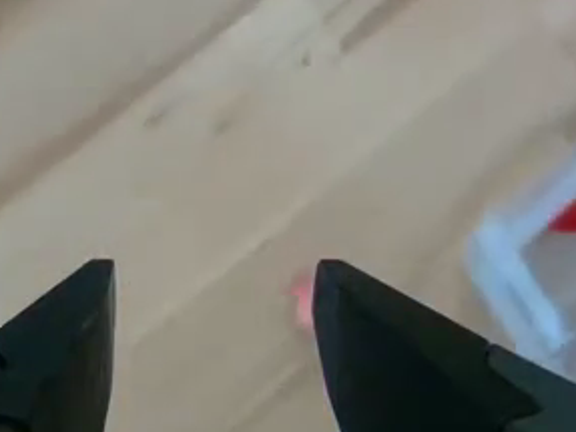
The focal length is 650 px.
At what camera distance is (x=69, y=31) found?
26.0cm

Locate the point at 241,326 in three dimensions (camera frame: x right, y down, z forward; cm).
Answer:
(-2.3, 5.2, 31.2)

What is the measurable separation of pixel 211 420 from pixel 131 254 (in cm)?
9.3

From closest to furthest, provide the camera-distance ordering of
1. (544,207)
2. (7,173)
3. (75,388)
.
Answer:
(75,388)
(7,173)
(544,207)

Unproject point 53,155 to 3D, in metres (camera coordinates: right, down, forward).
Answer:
(-0.102, -0.026, 0.268)

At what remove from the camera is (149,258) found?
0.292 metres

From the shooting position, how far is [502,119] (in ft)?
1.088

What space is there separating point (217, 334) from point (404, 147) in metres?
0.124

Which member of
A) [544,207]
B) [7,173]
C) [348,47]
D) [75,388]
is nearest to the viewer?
[75,388]

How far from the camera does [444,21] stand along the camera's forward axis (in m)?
0.312

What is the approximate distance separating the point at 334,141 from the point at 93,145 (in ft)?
0.362

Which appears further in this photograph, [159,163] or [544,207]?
[544,207]

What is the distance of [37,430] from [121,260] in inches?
9.22

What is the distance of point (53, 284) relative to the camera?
28.0 centimetres

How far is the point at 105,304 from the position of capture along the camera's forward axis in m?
0.089

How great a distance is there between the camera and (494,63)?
32.4 cm

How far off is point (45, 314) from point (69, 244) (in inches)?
8.27

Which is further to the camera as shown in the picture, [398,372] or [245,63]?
[245,63]

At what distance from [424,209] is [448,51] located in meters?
0.075

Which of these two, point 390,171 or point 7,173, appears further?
point 390,171

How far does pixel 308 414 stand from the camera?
0.332 metres

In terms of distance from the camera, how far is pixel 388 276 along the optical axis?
1.083 ft

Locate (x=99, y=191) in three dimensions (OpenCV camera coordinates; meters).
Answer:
(-0.083, -0.010, 0.278)
